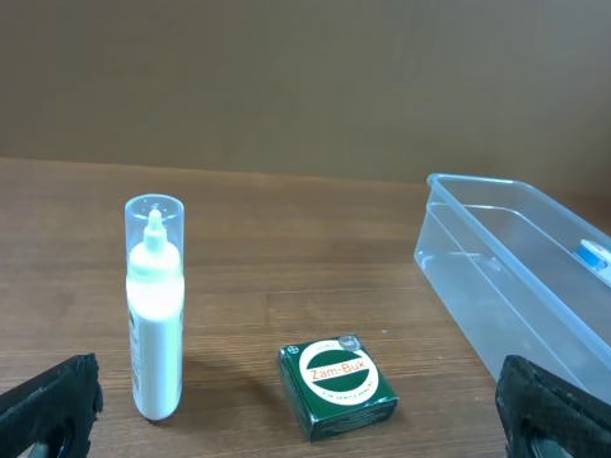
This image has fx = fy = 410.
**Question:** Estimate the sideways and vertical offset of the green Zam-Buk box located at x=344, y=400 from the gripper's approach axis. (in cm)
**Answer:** right: 2.8 cm, down: 14.4 cm

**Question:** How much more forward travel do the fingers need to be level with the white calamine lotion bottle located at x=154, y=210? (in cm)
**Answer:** 11.8 cm

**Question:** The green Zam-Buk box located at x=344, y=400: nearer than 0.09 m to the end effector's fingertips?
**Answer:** no

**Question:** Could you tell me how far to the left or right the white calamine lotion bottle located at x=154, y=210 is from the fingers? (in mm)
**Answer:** left: 73 mm

